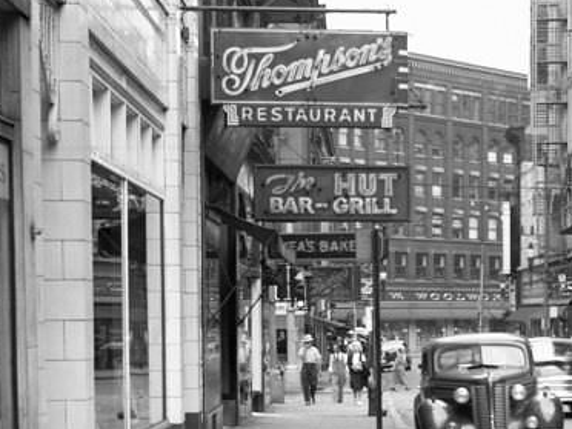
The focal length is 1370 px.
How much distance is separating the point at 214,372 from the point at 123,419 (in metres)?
7.89

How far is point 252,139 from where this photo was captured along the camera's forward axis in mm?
25579

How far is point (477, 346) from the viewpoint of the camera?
1839 cm

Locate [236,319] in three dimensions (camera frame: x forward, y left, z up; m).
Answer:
(25.40, 0.90, -1.91)

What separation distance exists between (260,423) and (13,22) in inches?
650

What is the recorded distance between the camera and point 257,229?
23.4 metres

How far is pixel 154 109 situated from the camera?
16.8 metres

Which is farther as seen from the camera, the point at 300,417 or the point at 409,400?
the point at 409,400

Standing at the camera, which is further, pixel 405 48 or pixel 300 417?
pixel 300 417

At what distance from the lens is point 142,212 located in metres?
16.3

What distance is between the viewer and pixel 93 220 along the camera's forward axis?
41.7 feet

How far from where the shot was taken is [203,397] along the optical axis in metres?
20.3

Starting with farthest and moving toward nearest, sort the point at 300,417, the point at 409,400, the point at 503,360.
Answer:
the point at 409,400, the point at 300,417, the point at 503,360

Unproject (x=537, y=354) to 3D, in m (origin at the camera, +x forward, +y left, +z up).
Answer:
(27.74, -5.13, -2.87)

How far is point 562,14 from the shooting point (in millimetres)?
72482

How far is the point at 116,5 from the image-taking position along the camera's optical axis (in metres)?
14.2

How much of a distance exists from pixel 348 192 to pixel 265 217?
1.51 metres

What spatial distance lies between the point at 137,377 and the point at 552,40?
62446 millimetres

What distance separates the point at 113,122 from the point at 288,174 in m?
10.4

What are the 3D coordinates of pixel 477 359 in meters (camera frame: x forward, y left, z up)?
(18.18, -2.55, -1.93)

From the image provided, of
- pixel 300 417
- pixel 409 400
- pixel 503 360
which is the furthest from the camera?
pixel 409 400

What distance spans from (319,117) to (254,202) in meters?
6.81
